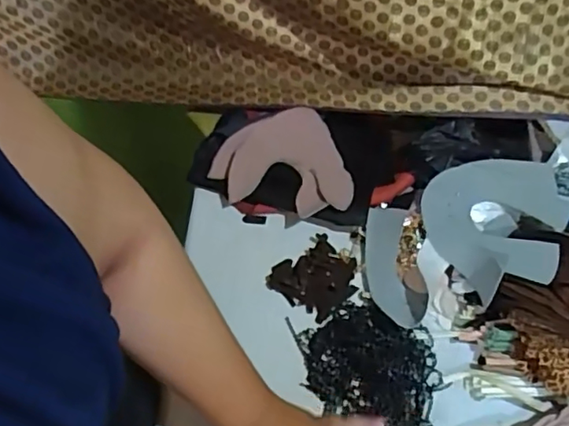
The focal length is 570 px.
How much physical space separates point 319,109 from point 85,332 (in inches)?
23.46

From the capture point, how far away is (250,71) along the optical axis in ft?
2.931

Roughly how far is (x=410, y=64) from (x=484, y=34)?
11.6 centimetres

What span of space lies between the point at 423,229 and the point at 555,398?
0.247 meters

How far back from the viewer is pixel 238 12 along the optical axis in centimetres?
79.4

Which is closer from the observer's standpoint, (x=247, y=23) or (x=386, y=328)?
(x=386, y=328)

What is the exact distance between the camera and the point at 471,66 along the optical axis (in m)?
0.781

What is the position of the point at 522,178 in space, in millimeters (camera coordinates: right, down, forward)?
(304, -44, 740)

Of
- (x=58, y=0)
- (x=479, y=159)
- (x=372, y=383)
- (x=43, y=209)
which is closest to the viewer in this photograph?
(x=43, y=209)

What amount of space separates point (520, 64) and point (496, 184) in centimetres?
17.4

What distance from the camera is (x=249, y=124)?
0.797m

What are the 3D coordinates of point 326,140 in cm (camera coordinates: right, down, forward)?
(6.0, -10.5, 81.8)

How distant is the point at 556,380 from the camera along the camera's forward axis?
63.8 centimetres

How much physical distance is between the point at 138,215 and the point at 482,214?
1.532ft

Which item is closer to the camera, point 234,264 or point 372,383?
point 372,383

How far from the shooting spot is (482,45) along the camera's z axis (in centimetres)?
76.3

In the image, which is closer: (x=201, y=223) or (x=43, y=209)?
(x=43, y=209)

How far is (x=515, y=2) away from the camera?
2.426 ft

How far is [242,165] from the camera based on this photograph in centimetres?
77.2

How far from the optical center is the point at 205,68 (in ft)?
2.927

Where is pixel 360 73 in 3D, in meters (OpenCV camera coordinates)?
(0.117, -0.215, 0.878)

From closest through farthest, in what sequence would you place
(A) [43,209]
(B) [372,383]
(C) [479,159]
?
(A) [43,209] → (B) [372,383] → (C) [479,159]

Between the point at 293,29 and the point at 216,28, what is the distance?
115 millimetres
